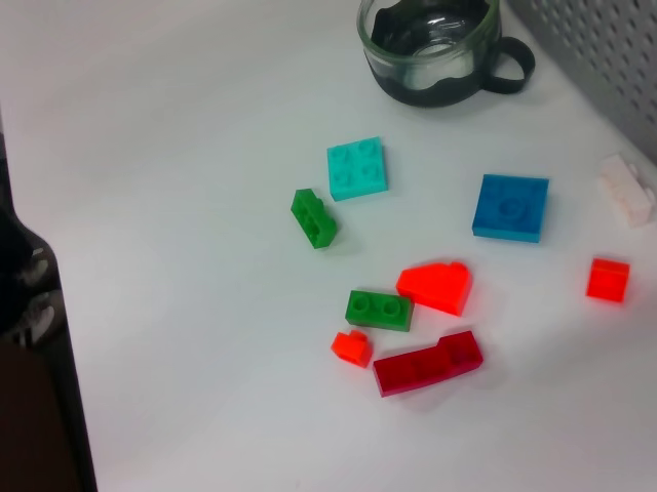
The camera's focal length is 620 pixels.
point-to-point distance the blue block near (510, 208)–the dark red bar near (428, 363):
9 centimetres
the surface at (307, 294) depth (from camera):
34 centimetres
camera range to the dark red bar near (428, 363):
29 centimetres
the grey-green storage bin near (606, 52) camera range:
28 centimetres
